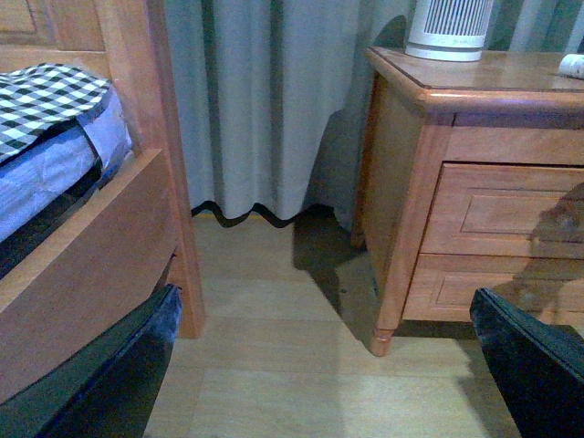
How far should you strafe to line up with the checked cloth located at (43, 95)? A rough figure will do.
Answer: 261 millimeters left
Along the line the hand is pointing, how far ahead of the fingertips does the checked cloth lie? A rough figure will do.
Answer: 306 millimeters
